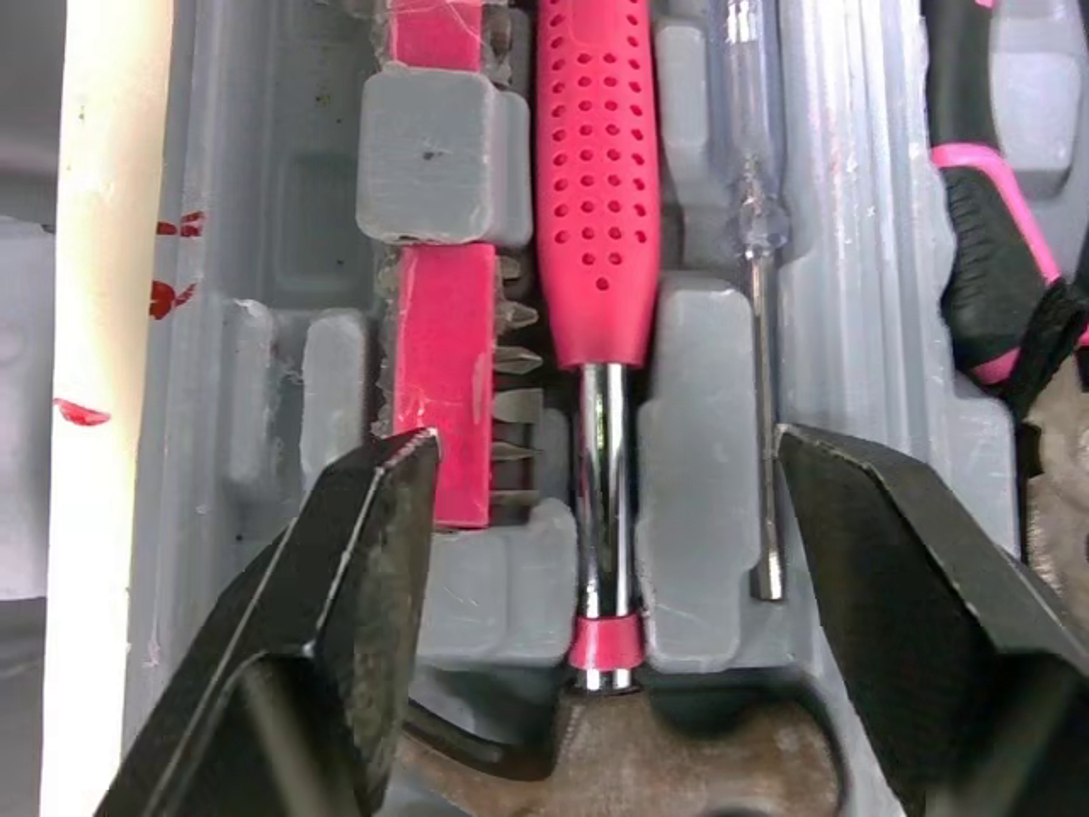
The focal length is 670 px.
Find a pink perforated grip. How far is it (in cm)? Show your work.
Position in the image: (599, 234)
Opposite edges: (538, 182), (657, 182)
Size in the image = 657 - 538 = 119 px
True size ~ 2.0 cm
Distance = focal length * true size / size in the image = 670 * 2.0 / 119 = 11.3 cm
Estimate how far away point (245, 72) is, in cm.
11.6
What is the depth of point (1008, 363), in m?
0.12
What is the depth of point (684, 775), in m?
0.10
